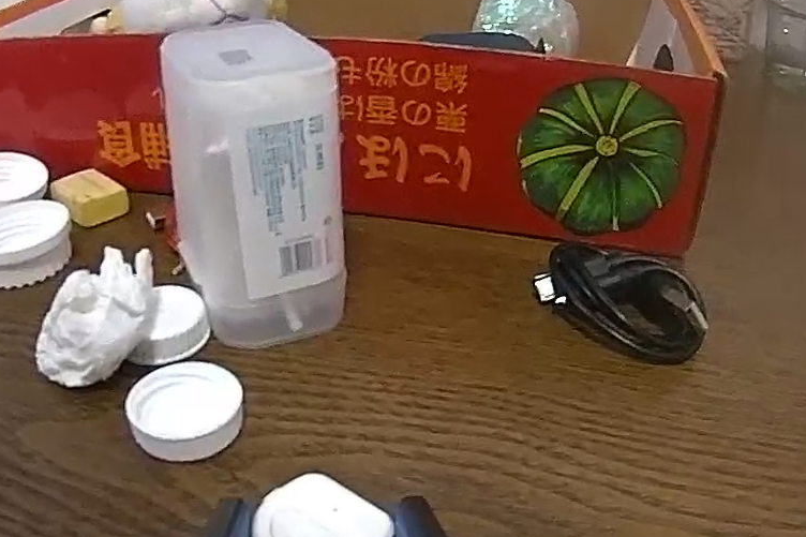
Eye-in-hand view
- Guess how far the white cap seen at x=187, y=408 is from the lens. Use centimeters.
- 20.1 cm.
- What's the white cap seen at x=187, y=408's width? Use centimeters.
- My estimate is 3.1 cm.
